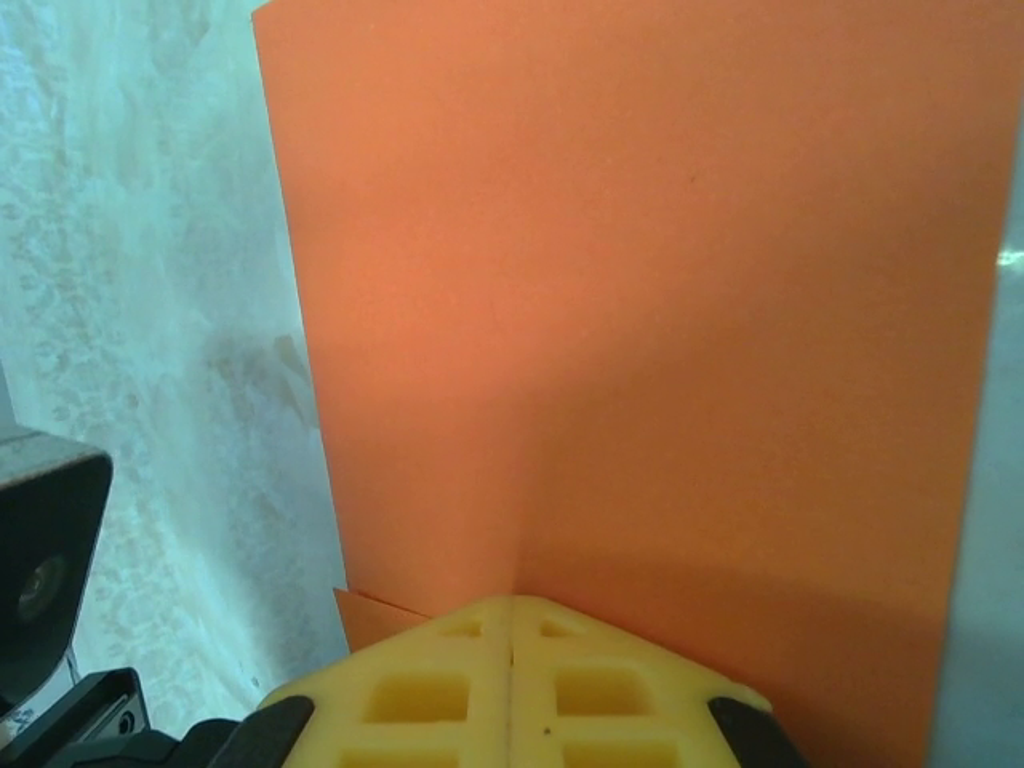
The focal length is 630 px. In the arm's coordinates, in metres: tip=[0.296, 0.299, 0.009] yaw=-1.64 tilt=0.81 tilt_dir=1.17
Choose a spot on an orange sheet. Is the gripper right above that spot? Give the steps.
Orange sheet: pixel (645, 264)
Where the gripper would land: (524, 624)
Error right in the image ≈ 0.020 m
Error up in the image ≈ 0.054 m
Image right, in the arm's axes = (cos(yaw), sin(yaw)) = (cos(-1.64), sin(-1.64)) = (-0.069, -0.998)
Image up, in the arm's axes = (-sin(yaw), cos(yaw)) = (0.998, -0.069)
Move = error right * image right + error up * image up = 0.020 * (-0.069, -0.998) + 0.054 * (0.998, -0.069) = (0.053, -0.024) m
Goal = tip + move = (0.296, 0.299) + (0.053, -0.024) = (0.349, 0.275) m
Distance to move = sqrt(0.053^2 + (-0.024)^2) = 0.058 m
Lined up (within 0.02 m)? 0.058 >= 0.02, so no
